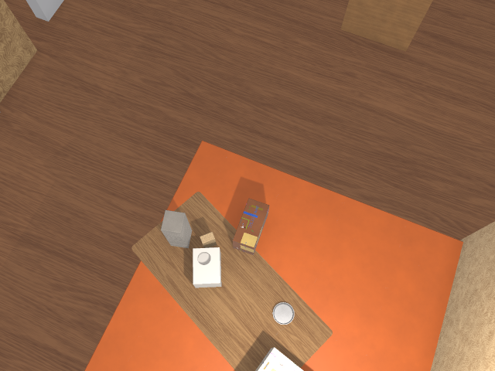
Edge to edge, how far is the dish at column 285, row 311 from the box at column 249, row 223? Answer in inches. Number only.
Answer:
5.1
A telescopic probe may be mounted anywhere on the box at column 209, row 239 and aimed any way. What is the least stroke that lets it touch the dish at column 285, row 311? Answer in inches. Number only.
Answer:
8.0
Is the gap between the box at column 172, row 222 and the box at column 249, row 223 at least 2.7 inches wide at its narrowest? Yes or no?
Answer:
Yes.
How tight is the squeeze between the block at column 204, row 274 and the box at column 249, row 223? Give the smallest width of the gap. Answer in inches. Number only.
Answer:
1.3
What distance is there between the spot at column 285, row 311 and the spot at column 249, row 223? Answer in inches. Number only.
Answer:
8.7
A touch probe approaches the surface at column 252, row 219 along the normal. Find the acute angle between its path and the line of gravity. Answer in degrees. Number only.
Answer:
0
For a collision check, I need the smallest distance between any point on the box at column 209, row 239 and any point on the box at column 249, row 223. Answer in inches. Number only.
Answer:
1.6
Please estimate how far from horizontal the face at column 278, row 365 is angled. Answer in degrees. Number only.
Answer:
0
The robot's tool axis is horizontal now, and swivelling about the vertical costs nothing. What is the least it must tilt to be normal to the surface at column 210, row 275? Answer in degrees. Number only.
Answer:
90
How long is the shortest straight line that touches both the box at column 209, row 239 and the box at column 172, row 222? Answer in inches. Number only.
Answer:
1.2
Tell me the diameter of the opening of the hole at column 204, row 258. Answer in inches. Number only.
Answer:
1.2
